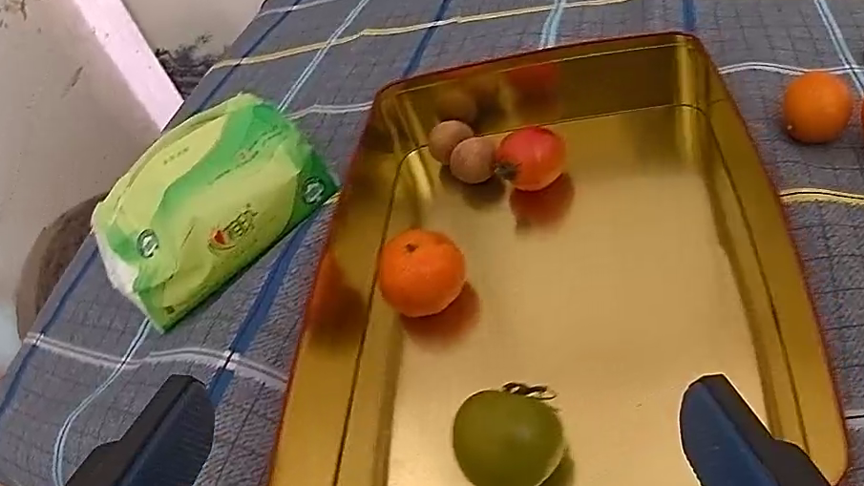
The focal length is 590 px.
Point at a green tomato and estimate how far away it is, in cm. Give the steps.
Location: (509, 442)
Edges: (454, 456), (564, 428)
Span in the image = √((564 − 454)² + (456 − 428)²) = 114 px
Physical span ≈ 3.7 cm
Distance from the camera = focal length × physical span / span in the image = 590 × 3.7 / 114 = 19.1 cm
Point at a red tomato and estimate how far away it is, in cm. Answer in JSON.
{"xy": [533, 158], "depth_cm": 27.7}
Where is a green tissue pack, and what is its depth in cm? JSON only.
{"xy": [208, 208], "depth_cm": 29.2}
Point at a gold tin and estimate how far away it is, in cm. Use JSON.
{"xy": [758, 181], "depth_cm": 20.6}
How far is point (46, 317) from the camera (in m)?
0.350
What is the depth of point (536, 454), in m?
0.175
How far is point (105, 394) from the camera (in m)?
0.265
